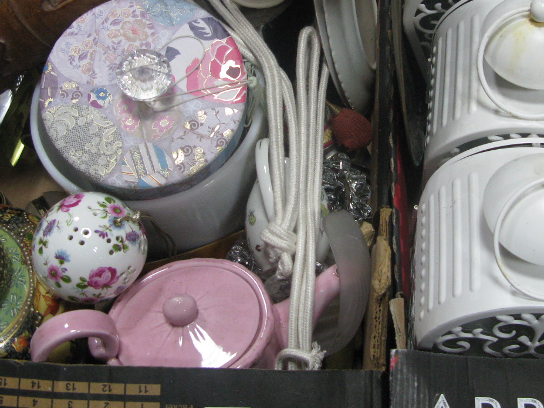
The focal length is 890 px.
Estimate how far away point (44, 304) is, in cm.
62.8
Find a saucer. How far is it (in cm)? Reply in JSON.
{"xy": [344, 10], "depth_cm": 73.3}
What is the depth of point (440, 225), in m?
0.568
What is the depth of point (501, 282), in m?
0.525
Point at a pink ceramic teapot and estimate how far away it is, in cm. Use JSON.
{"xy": [186, 320], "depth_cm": 60.3}
